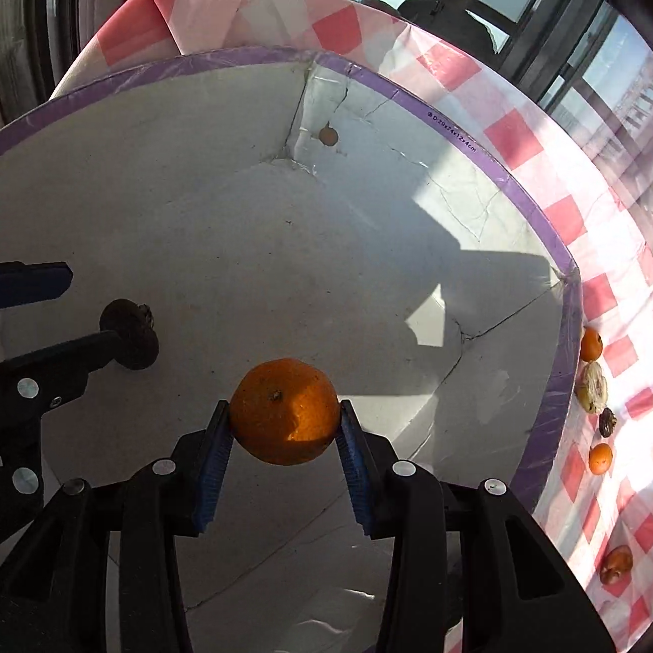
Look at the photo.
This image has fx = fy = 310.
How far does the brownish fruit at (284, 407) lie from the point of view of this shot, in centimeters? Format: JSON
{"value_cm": 10.1}

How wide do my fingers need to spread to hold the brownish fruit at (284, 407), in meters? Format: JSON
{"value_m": 0.039}

